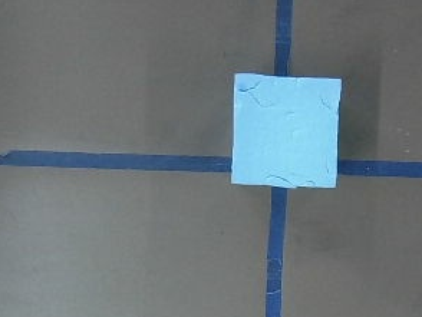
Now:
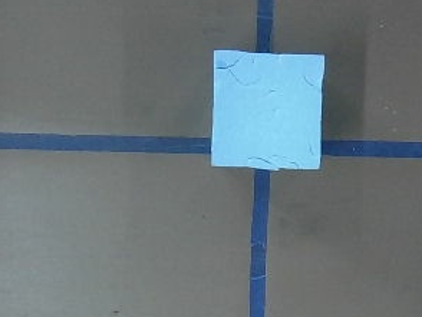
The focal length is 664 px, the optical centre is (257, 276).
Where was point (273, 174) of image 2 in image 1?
[290, 192]
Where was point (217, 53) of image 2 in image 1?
[238, 76]
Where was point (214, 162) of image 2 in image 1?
[234, 180]
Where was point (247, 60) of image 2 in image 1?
[267, 83]
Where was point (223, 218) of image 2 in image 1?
[240, 235]
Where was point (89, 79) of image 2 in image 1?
[114, 100]
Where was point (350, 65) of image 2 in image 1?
[365, 88]
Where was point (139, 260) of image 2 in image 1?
[159, 274]
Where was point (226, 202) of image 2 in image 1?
[243, 219]
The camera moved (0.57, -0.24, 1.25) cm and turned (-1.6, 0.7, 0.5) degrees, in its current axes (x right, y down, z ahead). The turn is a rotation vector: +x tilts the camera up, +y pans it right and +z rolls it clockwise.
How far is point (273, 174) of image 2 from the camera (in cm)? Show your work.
In image 1: (290, 192)
Lens distortion: small
With the camera's turn undone = (290, 192) rotated by (1.6, -0.7, -0.5) degrees = (281, 173)
Parallax in x = 281 − 273 = 8 px, too small to triangulate
Depth by eye ≈ 42.3 cm
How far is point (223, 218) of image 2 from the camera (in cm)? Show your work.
In image 1: (240, 235)
Lens distortion: small
With the camera's turn undone = (240, 235) rotated by (1.6, -0.7, -0.5) degrees = (231, 217)
Parallax in x = 231 − 223 = 8 px, too small to triangulate
Depth by eye ≈ 42.8 cm
